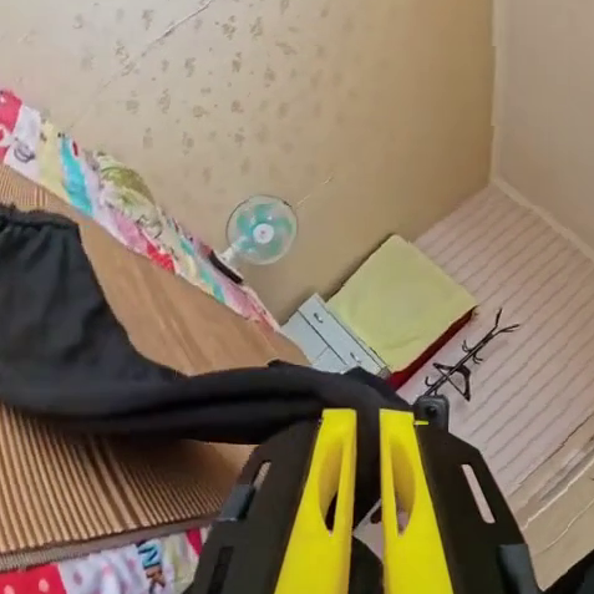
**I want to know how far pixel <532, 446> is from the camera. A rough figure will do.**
259 cm

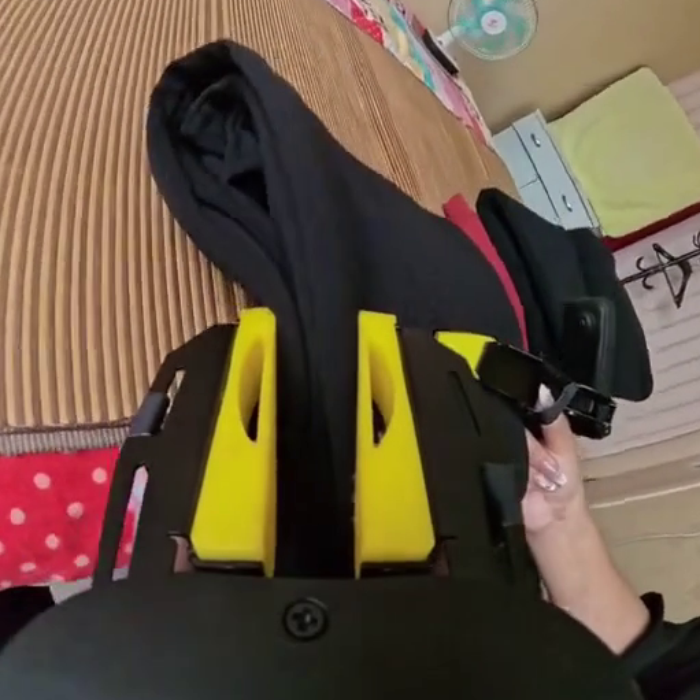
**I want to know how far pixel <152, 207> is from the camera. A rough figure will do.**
26 cm

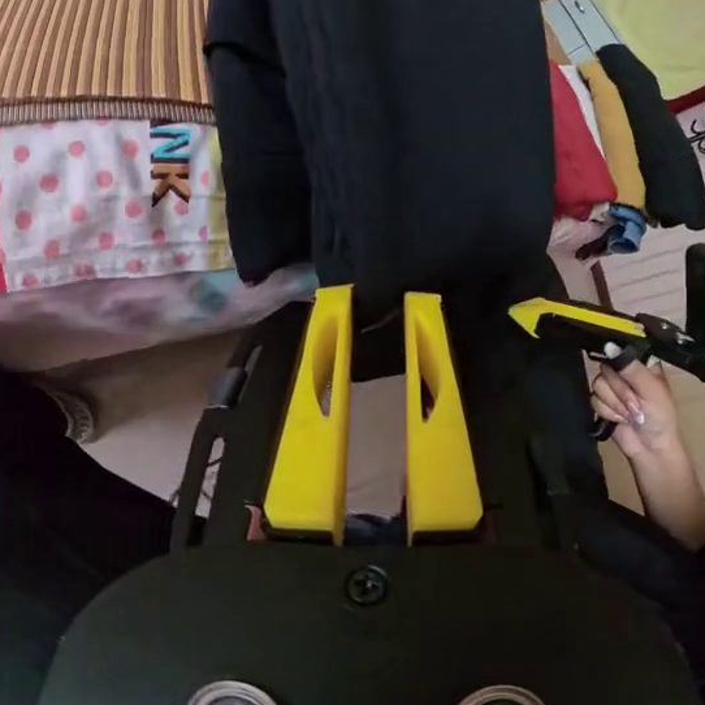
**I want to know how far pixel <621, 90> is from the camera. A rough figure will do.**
53 cm

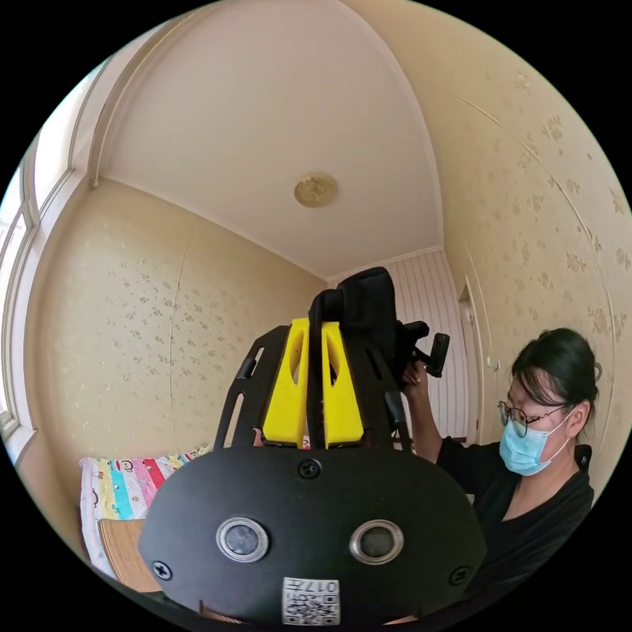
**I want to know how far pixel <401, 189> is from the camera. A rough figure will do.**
183 cm

